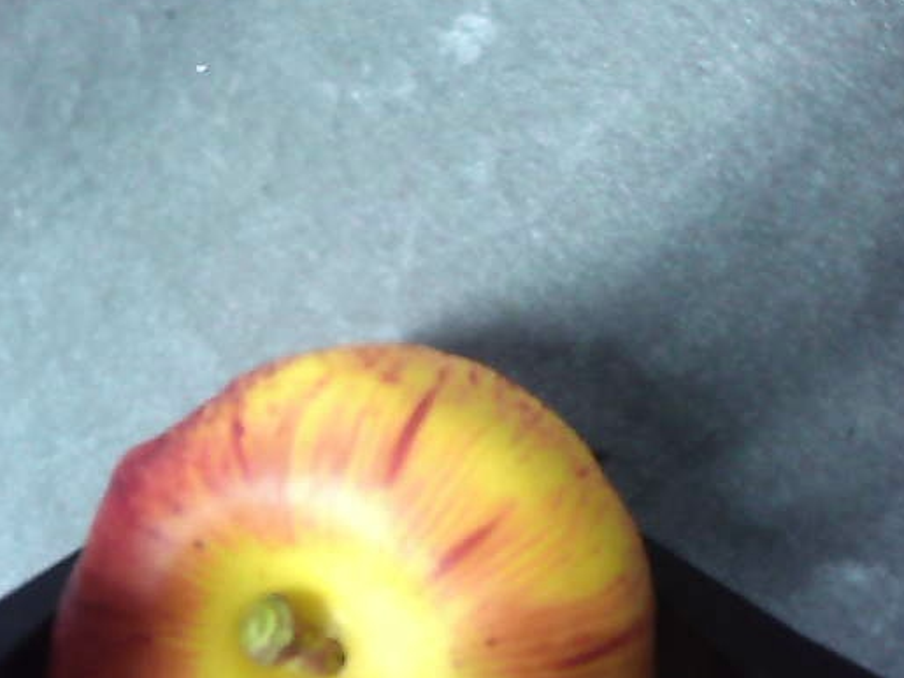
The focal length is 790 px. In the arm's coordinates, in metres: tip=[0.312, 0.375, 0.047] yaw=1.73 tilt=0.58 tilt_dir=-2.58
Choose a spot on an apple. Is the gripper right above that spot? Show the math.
Apple: at (369, 585)
Going straight down, the gripper lands at: (371, 544)
Gap right in the image ≈ 0.011 m
Gap up in the image ≈ 0.000 m
Image right, in the arm's axes = (cos(yaw), sin(yaw)) = (cos(1.73), sin(1.73)) = (-0.159, 0.987)
Image up, in the arm's axes = (-sin(yaw), cos(yaw)) = (-0.987, -0.159)
Move = gap right × image right + gap up × image up = 0.011 × (-0.159, 0.987) + 0.000 × (-0.987, -0.159) = (-0.002, 0.011) m
Goal = tip + move = (0.312, 0.375) + (-0.002, 0.011) = (0.310, 0.386) m
Length of the move = √((-0.002)² + 0.011²) = 0.011 m
Lined up (within 0.02 m)? 0.011 < 0.02, so yes
